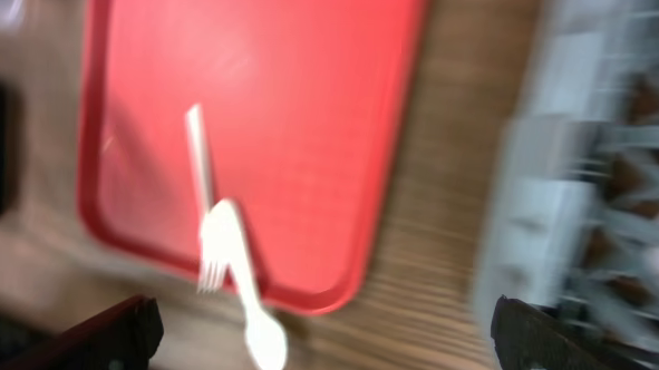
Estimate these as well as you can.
hey which is further back, the spot at pixel (328,214) or the spot at pixel (110,182)
Answer: That would be the spot at pixel (110,182).
What's the depth to the spot at pixel (327,272)?
Answer: Estimated at 32.2 centimeters.
What's the range from the camera to the spot at pixel (70,94)?
Answer: 36.9 centimeters or so.
Quick one: depth of the spot at pixel (73,39)?
Answer: It's about 35.9 centimeters away.
So how far away from us is the spot at pixel (239,249) in this picture?
Answer: Around 33.3 centimeters.
How far away from the viewer does the spot at pixel (81,155) sit?
Answer: Close to 36.1 centimeters.
Length of the straight line joining the spot at pixel (328,214) and the spot at pixel (110,182)?
Answer: The distance is about 23.3 centimeters.
